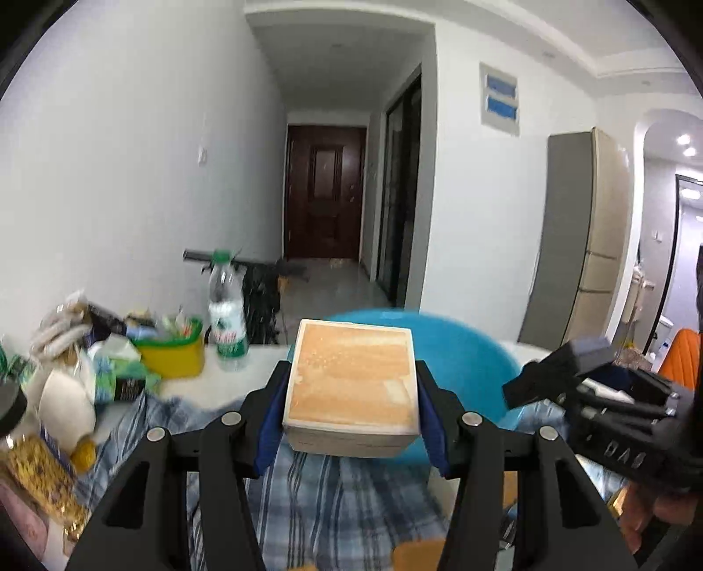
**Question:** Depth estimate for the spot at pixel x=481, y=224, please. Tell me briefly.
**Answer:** Maybe 1.55 m.

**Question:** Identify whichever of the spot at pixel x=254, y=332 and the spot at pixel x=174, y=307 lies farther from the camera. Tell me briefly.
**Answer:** I'd go with the spot at pixel x=254, y=332.

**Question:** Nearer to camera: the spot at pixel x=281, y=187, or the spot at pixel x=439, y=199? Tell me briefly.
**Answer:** The closer one is the spot at pixel x=439, y=199.

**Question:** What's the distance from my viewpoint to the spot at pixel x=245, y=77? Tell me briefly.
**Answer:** Around 1.33 m.

